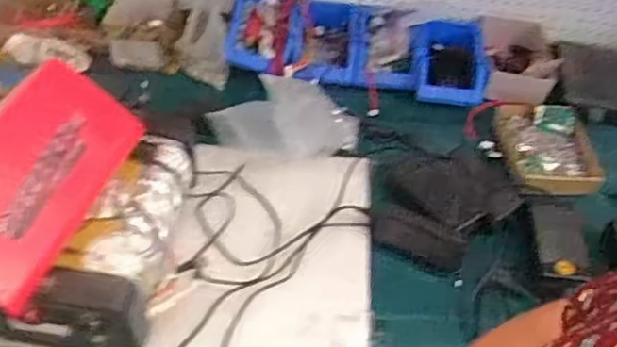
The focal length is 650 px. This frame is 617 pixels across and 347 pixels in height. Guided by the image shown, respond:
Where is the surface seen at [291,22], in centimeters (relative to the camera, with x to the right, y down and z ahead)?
(-3.2, -27.6, 118.5)

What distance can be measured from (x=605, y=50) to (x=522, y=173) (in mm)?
417

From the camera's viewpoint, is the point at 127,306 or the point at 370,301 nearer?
the point at 127,306

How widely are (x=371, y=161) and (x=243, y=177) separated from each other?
8.51 inches

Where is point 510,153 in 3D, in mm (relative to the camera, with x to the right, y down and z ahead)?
(346, -35, 1111)

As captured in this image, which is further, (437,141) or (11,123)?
(437,141)

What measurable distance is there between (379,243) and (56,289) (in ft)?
1.49

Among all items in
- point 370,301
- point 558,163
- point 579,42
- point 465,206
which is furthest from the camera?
point 579,42

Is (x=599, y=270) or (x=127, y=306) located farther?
(x=599, y=270)

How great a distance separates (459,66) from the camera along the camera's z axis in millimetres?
1284

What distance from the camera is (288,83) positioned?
113.1cm

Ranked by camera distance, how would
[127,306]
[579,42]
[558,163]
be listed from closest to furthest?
[127,306] → [558,163] → [579,42]

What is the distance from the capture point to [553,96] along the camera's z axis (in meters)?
1.18

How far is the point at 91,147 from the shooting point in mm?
812

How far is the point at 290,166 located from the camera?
1.07 metres

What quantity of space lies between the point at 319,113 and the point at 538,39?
0.52 m

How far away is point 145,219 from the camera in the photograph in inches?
33.43

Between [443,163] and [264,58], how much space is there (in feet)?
1.22

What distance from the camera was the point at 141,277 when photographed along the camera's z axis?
82.0 centimetres

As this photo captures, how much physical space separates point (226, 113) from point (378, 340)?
1.433 ft

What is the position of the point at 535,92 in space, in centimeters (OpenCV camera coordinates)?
(41.2, -14.6, 117.7)

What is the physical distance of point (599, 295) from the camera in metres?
0.45

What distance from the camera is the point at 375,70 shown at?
119.3 cm
